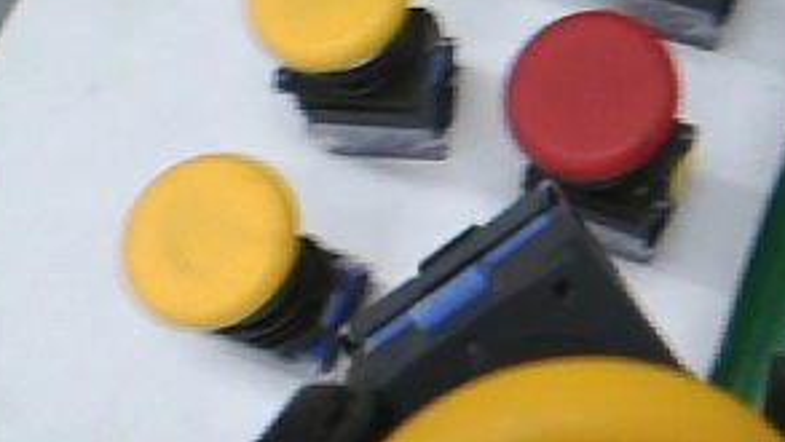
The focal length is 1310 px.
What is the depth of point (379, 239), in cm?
35.1
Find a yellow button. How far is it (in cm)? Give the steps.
Position in the image: (215, 229)
Endpoints: (124, 242), (296, 242)
Span in the image = 296 - 124 = 172 px
Physical span ≈ 3.7 cm
Distance = focal length × physical span / span in the image = 1310 × 3.7 / 172 = 28.2 cm
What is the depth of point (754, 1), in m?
0.363
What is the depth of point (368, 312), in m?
0.144
